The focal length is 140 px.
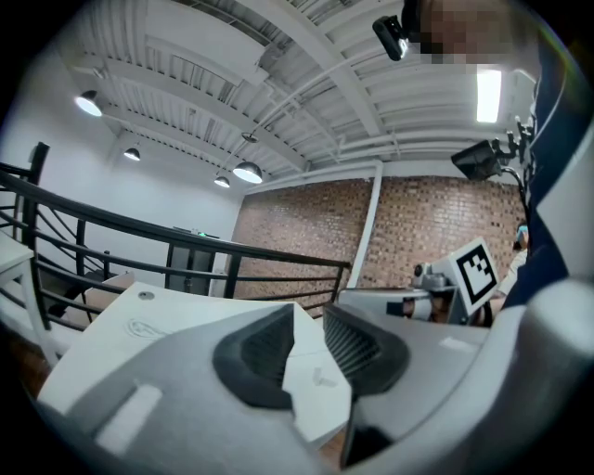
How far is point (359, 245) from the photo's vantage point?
5.696ft

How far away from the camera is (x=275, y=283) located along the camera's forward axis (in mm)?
2856

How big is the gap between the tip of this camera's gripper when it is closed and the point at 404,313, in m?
0.103

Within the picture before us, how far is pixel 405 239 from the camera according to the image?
4.818ft

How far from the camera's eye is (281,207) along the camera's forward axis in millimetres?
3357

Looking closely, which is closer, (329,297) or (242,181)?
(329,297)

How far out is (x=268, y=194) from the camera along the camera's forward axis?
3.985m

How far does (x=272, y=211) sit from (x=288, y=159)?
1433mm

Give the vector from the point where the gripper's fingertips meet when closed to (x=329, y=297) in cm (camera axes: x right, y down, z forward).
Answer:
(39.9, 87.9, 188.6)

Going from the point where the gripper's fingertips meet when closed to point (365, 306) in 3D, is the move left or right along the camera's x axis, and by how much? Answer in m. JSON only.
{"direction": "right", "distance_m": 0.060}

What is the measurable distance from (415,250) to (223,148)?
4735mm

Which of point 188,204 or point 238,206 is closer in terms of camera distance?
point 188,204

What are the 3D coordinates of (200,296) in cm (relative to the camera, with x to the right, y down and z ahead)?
(-45.0, 26.9, 51.3)

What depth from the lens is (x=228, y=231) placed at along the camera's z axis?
5187 millimetres

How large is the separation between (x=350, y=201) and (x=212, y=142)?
12.397 feet

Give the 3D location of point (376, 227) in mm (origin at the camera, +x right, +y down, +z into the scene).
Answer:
(1006, -112, 1764)

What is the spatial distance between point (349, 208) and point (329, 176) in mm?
819

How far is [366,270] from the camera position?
5.682 feet

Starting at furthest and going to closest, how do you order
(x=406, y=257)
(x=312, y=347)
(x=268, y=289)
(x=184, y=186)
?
(x=184, y=186)
(x=268, y=289)
(x=406, y=257)
(x=312, y=347)

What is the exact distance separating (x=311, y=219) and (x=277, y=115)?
1.893m

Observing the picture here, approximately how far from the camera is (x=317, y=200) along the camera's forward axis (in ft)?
8.508

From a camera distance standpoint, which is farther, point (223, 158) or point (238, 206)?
point (238, 206)

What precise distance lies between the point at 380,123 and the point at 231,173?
5.245m

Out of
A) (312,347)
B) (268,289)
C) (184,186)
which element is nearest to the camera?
(312,347)

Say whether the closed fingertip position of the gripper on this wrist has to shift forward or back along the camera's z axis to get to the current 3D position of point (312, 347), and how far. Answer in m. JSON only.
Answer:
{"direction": "forward", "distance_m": 0.298}

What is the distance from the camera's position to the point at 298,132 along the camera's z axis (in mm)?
2126

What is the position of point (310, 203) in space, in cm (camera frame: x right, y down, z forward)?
(16.5, -64.1, 271.1)
